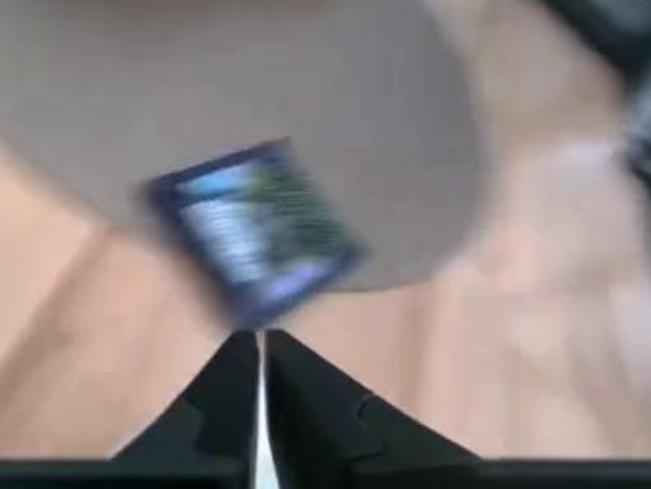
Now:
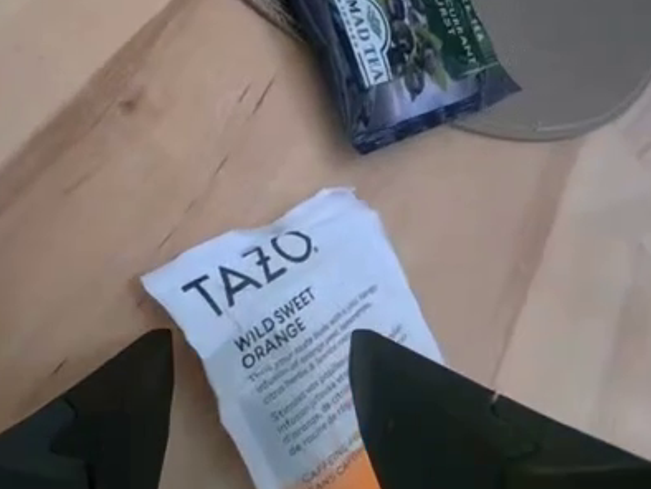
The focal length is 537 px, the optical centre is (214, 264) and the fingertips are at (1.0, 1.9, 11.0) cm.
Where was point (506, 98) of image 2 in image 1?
[364, 261]
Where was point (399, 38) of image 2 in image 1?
[265, 241]
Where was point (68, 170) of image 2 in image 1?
[18, 406]
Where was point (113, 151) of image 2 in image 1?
[52, 383]
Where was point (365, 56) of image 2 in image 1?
[239, 261]
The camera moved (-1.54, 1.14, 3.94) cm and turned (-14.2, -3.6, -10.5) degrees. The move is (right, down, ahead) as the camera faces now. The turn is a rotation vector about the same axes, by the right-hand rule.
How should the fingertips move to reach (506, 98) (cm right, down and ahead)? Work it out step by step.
In image 1: (364, 261)
Lens distortion: small
Without the rotation = (364, 261) rotated by (14.2, 3.6, 10.5) degrees = (416, 157)
Disparity in x = 416 - 506 = -90 px
Pixels from centre = 416 - 214 = 202 px
Depth = (focal length * move right - pixels from centre * move ahead) / disparity = (537 * (-1.54) - 202 * 3.94) / (-90) = (-826.98 - 795.88) / (-90) = -1622.86 / (-90) = 18.0 cm
Right of the camera = (x - centre x) * depth / focal length = (506 - 214) * 18.0 / 537 = 9.8 cm
Down from the camera = (y - centre y) * depth / focal length = (98 - 264) * 18.0 / 537 = -5.6 cm
From the fingertips = (right, down, depth) - fingertips = (9.8, -5.6, 18.0) - (1.0, 1.9, 11.0) = (8.8, -7.5, 7.0) cm
Would the fingertips close on that exact spot? no
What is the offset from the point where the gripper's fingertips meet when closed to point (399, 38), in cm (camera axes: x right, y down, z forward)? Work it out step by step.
In image 1: (265, 241)
Lens distortion: small
Without the rotation = (265, 241) rotated by (14.2, 3.6, 10.5) degrees = (318, 117)
Disparity in x = 318 - 399 = -81 px
Pixels from centre = 318 - 214 = 104 px
Depth = (focal length * move right - pixels from centre * move ahead) / disparity = (537 * (-1.54) - 104 * 3.94) / (-81) = (-826.98 - 409.76) / (-81) = -1236.74 / (-81) = 15.3 cm
Right of the camera = (x - centre x) * depth / focal length = (399 - 214) * 15.3 / 537 = 5.3 cm
Down from the camera = (y - centre y) * depth / focal length = (38 - 264) * 15.3 / 537 = -6.4 cm
From the fingertips = (right, down, depth) - fingertips = (5.3, -6.4, 15.3) - (1.0, 1.9, 11.0) = (4.3, -8.3, 4.3) cm
Would the fingertips close on that exact spot? no
